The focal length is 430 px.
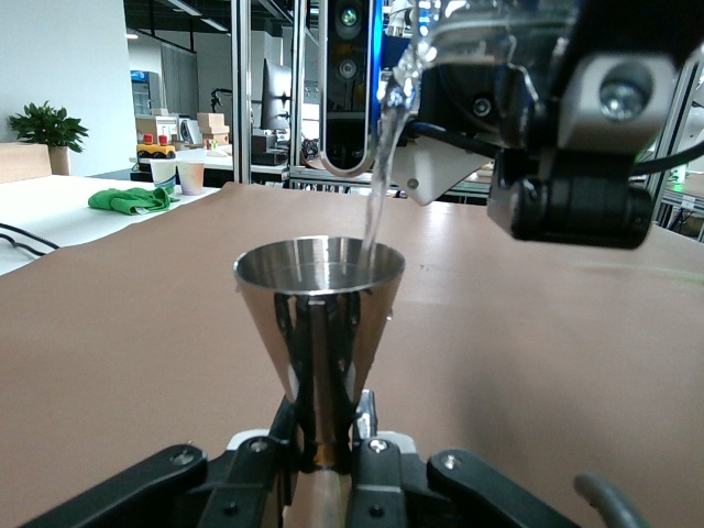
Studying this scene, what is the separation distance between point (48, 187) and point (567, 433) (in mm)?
1278

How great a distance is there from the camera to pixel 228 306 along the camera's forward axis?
482 mm

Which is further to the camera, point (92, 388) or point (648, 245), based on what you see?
point (648, 245)

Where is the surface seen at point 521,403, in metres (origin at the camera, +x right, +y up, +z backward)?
(0.137, -0.110, -0.348)

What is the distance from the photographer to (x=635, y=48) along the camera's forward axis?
12.8 cm

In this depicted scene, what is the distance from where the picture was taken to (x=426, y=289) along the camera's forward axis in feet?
1.886

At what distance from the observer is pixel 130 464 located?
0.260 metres

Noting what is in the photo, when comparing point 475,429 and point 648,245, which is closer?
point 475,429

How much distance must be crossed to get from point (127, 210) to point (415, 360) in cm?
76.3

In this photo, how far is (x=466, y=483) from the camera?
10.2 cm

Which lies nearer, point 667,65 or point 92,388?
point 667,65

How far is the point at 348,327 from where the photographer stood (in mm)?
106

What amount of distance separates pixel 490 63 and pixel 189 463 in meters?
0.184

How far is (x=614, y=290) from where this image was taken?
62.1cm

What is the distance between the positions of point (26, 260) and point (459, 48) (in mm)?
666

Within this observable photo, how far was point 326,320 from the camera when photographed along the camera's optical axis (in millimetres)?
104

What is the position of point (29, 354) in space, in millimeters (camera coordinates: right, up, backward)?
(-281, -74, -364)
